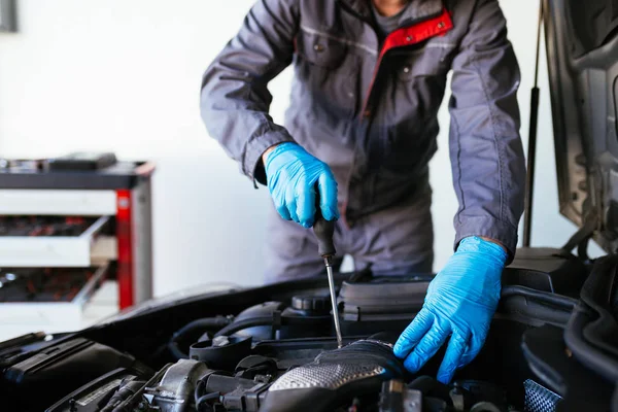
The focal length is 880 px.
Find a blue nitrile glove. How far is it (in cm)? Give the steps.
Location: (455, 309)
Opposite edges: (414, 372), (492, 243)
Size in pixels = sqrt((492 - 414)^2 + (372 - 243)^2) = 151 px
Physical size ≈ 18.7 cm
Distance = focal length * physical size / size in pixels = 880 * 18.7 / 151 = 109.0 cm
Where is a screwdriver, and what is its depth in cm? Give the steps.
Location: (328, 256)
Opposite edges: (317, 199), (340, 347)
Size in pixels = sqrt((340 - 317)^2 + (347 - 199)^2) = 150 px
Physical size ≈ 19.6 cm
Distance = focal length * physical size / size in pixels = 880 * 19.6 / 150 = 115.0 cm
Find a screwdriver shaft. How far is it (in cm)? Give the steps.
Location: (334, 303)
Opposite edges: (328, 258), (340, 347)
Size in pixels = sqrt((340 - 328)^2 + (347 - 258)^2) = 90 px
Physical size ≈ 11.6 cm
Distance = focal length * physical size / size in pixels = 880 * 11.6 / 90 = 113.4 cm
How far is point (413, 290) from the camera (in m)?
1.180
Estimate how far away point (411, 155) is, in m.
1.553
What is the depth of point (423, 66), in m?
1.422
